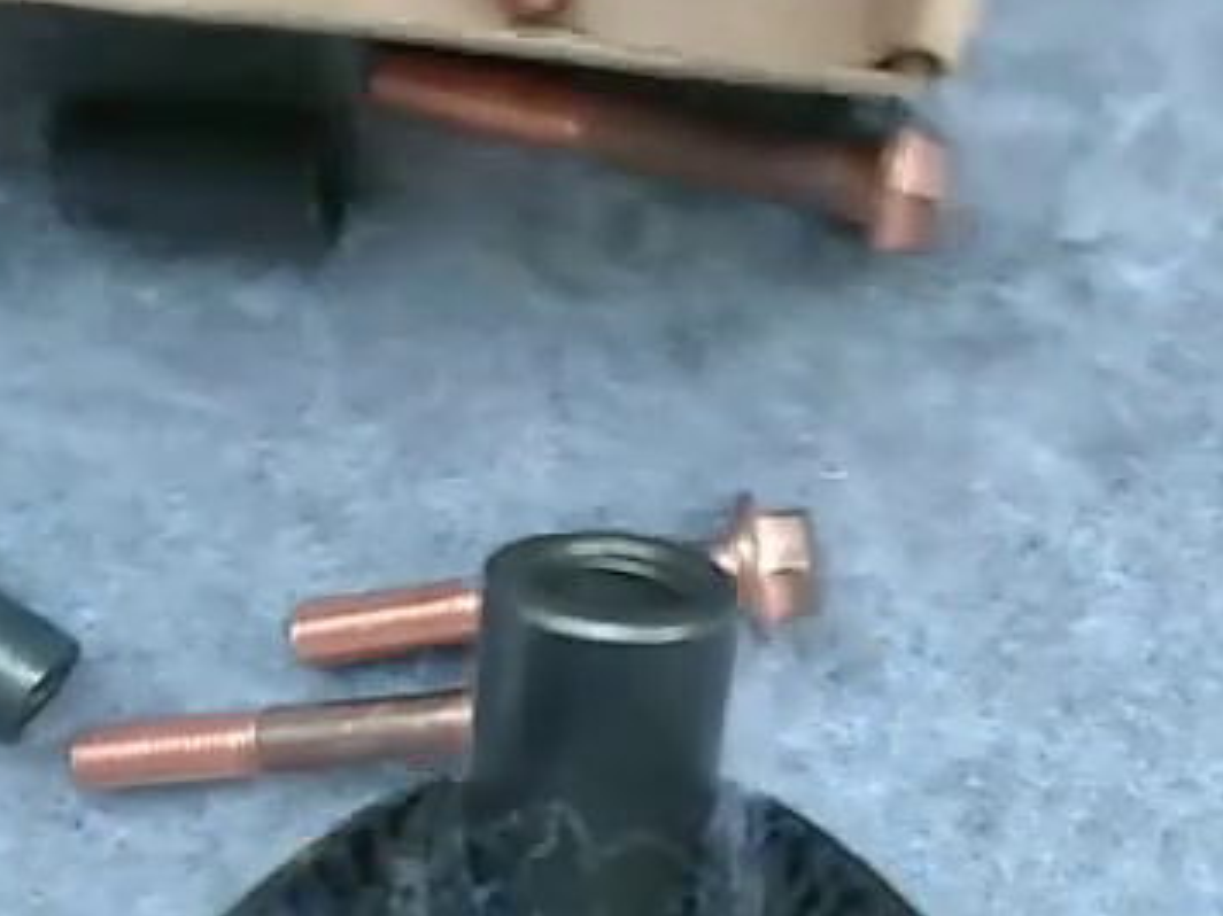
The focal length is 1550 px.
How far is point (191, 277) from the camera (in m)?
0.21
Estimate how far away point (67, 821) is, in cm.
23.4
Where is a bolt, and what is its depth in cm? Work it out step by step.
Pixel: (883, 187)
Edge pixels: (380, 106), (945, 195)
Size in the image = sqrt((945 - 380)^2 + (195 - 106)^2) = 572 px
Real size ≈ 7.2 cm
Distance = focal length * real size / size in the image = 1550 * 7.2 / 572 = 19.5 cm
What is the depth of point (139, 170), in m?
0.19
